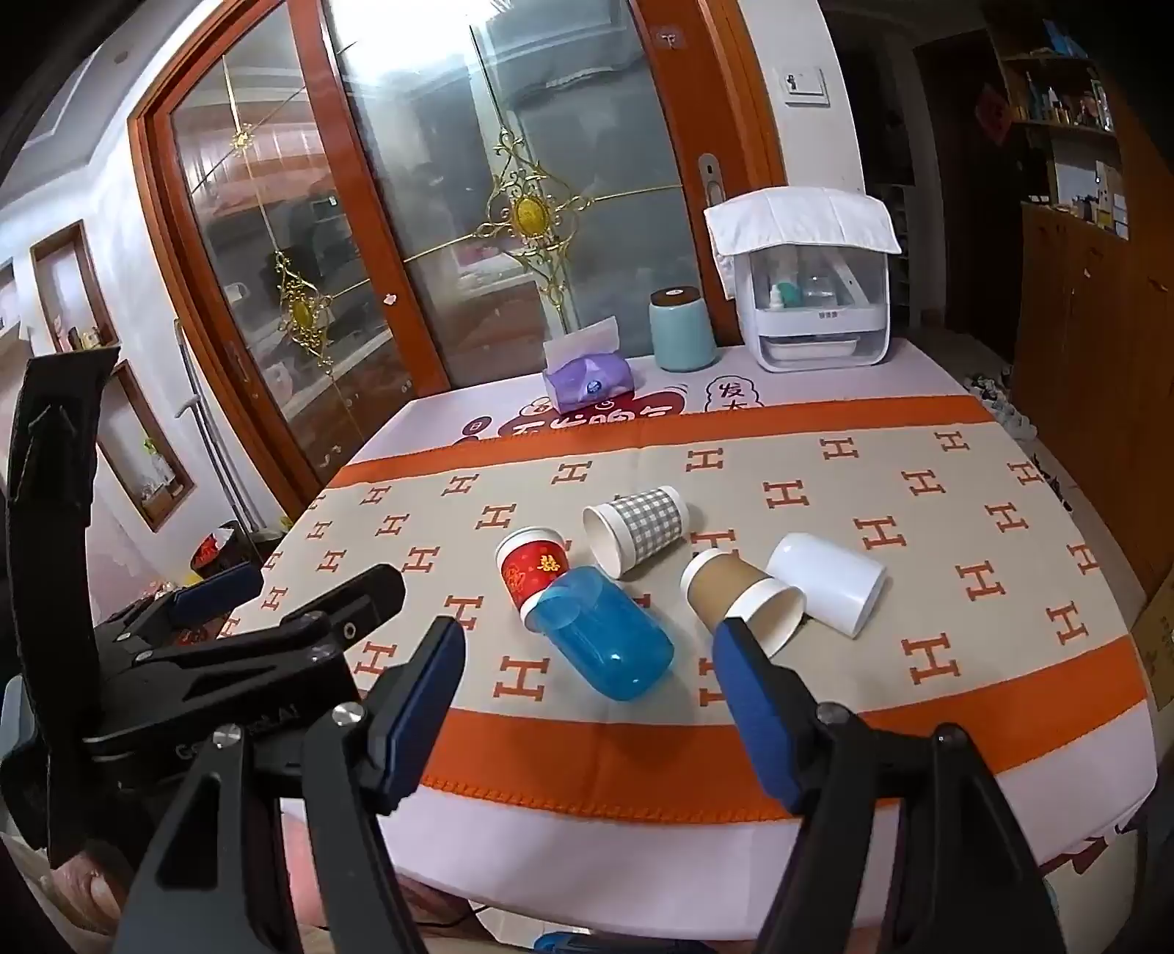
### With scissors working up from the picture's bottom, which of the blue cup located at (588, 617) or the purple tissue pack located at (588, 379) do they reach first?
the blue cup

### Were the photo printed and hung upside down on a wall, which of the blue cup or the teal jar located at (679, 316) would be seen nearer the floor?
the teal jar

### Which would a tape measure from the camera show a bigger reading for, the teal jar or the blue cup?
the teal jar

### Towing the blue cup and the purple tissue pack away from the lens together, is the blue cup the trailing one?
yes

